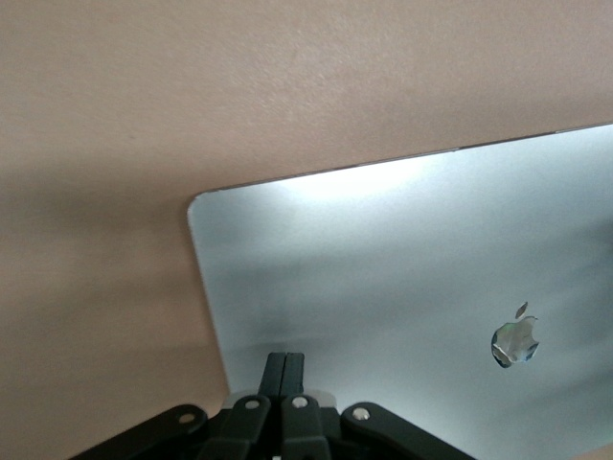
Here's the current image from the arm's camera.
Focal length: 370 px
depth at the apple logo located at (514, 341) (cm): 20.9
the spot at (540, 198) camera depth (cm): 19.0
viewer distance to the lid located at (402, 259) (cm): 17.9
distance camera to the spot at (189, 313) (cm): 16.8
